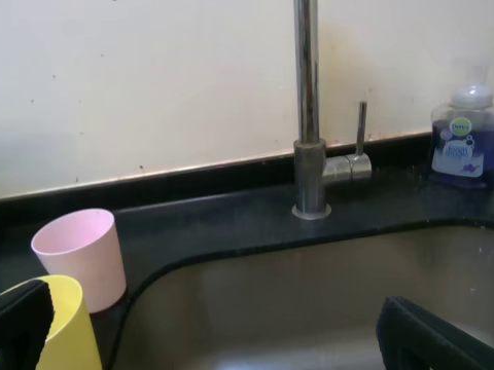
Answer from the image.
Q1. Estimate the left/right move needed to align the gripper with the yellow cup at x=70, y=353. Tell me briefly.
A1. Estimate: 3.6 in left.

Q2. Check the wrist cam and decide if the hand goes up or down to aim at the yellow cup at x=70, y=353. Answer in a sentence.
A2. It's down.

Q3. Which way, and how far, should the hand shift sideways to be centered on the pink cup at x=66, y=241? Tell me briefly.
A3. 6.1 in left or so.

Q4. Operator check: the tap left or right of TCP? Answer in a sentence.
A4. It's right for the tap.

Q5. how far in front of the tool tip is the pink cup at x=66, y=241, along the approach
Tell me briefly.
A5. The pink cup at x=66, y=241: 8.0 in.

